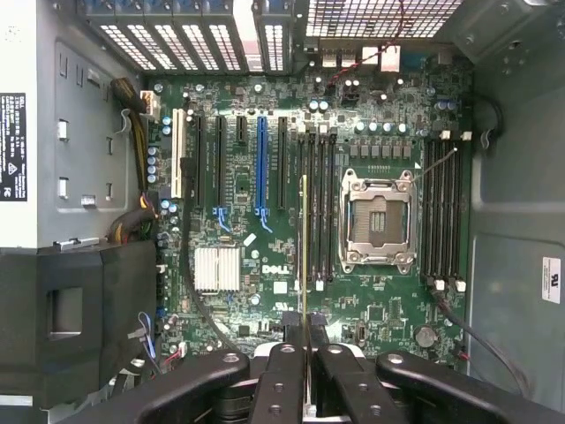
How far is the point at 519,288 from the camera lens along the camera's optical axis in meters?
0.271

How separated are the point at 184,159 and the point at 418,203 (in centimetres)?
23.1

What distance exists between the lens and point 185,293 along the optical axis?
1.161 ft

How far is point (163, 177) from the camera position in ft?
1.150

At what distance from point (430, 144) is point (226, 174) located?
0.668ft

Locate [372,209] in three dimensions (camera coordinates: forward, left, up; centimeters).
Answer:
(34.4, -8.9, 0.6)

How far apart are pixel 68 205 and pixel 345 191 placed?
0.237 meters

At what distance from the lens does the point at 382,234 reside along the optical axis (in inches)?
13.54

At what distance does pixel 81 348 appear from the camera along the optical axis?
8.96 inches

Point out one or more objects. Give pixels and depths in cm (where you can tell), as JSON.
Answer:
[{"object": "empty processor socket", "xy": [380, 220], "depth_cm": 34.4}, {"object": "ram", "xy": [305, 255]}]

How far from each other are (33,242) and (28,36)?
12.2 cm

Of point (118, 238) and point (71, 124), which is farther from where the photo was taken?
point (118, 238)

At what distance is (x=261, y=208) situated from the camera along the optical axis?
1.108ft

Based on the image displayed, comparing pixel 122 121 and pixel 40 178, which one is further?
pixel 122 121

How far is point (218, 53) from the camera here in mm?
298

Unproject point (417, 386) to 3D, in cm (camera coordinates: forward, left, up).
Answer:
(9.2, -3.6, -4.6)

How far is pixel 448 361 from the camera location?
34.8 cm

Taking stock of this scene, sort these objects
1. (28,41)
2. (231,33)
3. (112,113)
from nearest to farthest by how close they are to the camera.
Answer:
(28,41), (231,33), (112,113)
